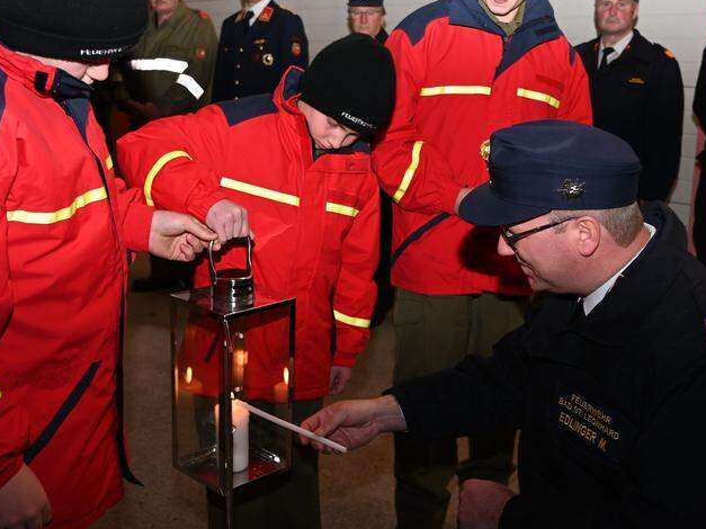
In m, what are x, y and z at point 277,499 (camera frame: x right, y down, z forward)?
(-0.23, 0.72, 2.74)

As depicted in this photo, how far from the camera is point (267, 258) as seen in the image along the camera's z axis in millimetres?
2545

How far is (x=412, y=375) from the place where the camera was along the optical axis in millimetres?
3338

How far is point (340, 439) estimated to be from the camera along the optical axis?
234cm

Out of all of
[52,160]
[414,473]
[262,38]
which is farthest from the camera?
[262,38]

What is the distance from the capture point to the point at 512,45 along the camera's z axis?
3168mm

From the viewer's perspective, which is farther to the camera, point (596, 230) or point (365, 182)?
point (365, 182)

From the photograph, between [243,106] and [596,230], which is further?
[243,106]

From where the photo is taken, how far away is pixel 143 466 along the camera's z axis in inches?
165

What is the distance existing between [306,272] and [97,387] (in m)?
0.80

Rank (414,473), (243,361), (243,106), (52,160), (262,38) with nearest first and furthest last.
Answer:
(52,160)
(243,361)
(243,106)
(414,473)
(262,38)

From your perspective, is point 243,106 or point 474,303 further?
point 474,303

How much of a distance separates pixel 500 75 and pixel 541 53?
7.1 inches

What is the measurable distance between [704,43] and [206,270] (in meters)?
4.46

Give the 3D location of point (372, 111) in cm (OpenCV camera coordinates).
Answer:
(5, -42, 249)

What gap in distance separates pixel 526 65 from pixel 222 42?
4.52 m

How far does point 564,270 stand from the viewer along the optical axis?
1.99m

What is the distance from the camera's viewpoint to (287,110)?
2.58 m

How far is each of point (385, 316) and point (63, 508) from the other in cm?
476

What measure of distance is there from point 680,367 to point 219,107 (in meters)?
1.53

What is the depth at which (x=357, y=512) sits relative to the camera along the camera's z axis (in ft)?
12.5

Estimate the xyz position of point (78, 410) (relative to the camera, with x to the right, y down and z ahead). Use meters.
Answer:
(-0.58, 0.31, 1.92)

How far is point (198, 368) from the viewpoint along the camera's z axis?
7.52 feet
